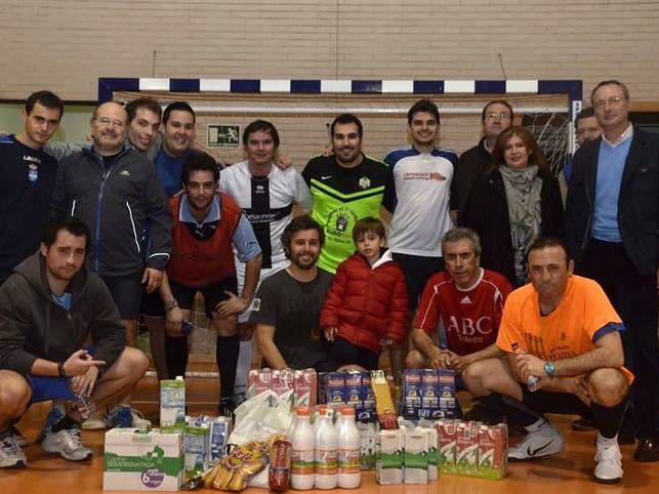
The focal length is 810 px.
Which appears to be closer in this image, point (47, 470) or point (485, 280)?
point (47, 470)

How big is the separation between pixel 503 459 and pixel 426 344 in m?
1.06

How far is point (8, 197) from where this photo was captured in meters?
5.14

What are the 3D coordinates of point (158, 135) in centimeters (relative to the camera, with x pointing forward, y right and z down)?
(621, -131, -85)

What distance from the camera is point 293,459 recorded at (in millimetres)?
4284

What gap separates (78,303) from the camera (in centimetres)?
479

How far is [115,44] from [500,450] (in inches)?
266

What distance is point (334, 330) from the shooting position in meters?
5.56

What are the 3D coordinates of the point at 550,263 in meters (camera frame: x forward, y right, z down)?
(4.52, 1.23, 0.09)

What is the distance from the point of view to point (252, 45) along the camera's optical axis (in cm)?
926

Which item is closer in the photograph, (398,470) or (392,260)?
(398,470)

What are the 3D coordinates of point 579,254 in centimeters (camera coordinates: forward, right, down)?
(529, 163, 5)

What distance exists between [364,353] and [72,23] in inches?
229

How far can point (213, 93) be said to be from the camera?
7672 mm

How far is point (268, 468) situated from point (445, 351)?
5.19ft

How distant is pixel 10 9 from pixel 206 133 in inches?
124

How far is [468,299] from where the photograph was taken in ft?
17.8

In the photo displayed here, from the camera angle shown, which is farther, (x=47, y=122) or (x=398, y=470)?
(x=47, y=122)

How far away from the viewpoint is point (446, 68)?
9220 mm

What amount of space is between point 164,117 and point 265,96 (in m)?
1.81

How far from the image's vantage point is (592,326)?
4.50 m
